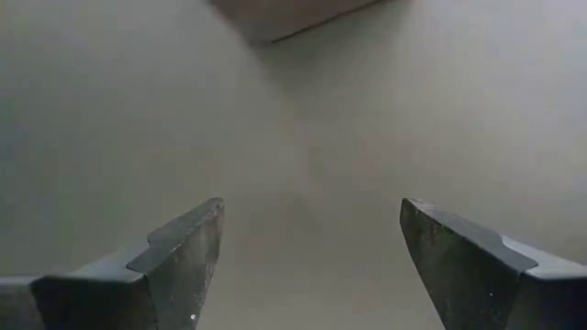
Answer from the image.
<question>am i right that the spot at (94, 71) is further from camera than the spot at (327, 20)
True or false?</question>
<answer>true</answer>
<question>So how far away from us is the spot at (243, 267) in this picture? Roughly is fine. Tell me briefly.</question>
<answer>The spot at (243, 267) is at a depth of 8 inches.</answer>
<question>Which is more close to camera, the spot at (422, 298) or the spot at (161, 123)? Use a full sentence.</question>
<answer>When the spot at (422, 298) and the spot at (161, 123) are compared by distance to the camera, the closer is the spot at (422, 298).</answer>
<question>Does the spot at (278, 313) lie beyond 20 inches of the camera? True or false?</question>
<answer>false</answer>
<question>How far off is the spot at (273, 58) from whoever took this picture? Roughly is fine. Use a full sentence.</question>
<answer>In this image, the depth of the spot at (273, 58) is roughly 8 inches.</answer>
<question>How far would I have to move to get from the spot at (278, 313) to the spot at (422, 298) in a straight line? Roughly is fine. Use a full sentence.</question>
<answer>The real-world distance between the spot at (278, 313) and the spot at (422, 298) is approximately 4 inches.</answer>
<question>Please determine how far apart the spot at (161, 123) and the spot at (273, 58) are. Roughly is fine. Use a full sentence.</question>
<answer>Measured point to point, the spot at (161, 123) and the spot at (273, 58) are 4 inches apart.</answer>
